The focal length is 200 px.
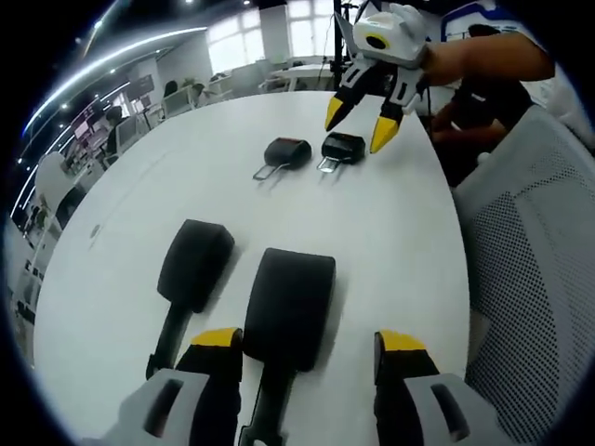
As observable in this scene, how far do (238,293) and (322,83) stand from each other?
101.86 inches

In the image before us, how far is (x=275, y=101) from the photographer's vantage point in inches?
19.05

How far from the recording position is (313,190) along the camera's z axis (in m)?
0.216

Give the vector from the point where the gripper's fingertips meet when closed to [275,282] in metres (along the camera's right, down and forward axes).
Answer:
(-0.022, -0.031, 0.003)

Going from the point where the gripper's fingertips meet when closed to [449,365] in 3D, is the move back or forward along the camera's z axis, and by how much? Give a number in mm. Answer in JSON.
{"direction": "back", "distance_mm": 19}

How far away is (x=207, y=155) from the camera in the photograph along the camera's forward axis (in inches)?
11.87

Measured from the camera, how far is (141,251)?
185 millimetres

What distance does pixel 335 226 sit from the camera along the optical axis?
0.183 m

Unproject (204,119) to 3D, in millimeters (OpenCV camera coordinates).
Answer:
(-318, -373, 481)

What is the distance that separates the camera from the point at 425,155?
25.7cm

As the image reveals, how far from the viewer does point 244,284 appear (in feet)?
0.506

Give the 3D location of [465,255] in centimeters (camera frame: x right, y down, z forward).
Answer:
(16.0, 1.9, 15.0)

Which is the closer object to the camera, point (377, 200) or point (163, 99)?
point (377, 200)

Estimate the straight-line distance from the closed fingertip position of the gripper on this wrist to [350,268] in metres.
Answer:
0.062

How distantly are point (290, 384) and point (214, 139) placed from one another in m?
0.428

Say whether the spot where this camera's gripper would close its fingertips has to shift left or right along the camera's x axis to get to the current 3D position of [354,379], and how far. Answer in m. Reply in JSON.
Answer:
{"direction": "right", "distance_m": 0.030}

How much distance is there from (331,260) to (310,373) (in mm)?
80

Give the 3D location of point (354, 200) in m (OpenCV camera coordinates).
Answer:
(0.052, -0.039, 0.202)

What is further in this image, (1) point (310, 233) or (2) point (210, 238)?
(1) point (310, 233)

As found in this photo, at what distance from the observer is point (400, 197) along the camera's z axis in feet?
0.659

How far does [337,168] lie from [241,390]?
0.253 meters

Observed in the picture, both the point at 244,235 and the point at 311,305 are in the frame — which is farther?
the point at 244,235

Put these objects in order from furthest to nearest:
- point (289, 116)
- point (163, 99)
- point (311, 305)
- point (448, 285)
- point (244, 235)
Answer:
point (163, 99)
point (289, 116)
point (244, 235)
point (448, 285)
point (311, 305)

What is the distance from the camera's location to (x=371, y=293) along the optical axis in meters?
0.142

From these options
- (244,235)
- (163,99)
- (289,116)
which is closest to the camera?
(244,235)

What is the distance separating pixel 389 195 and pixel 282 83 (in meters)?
2.658

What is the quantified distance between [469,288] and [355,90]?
26.0cm
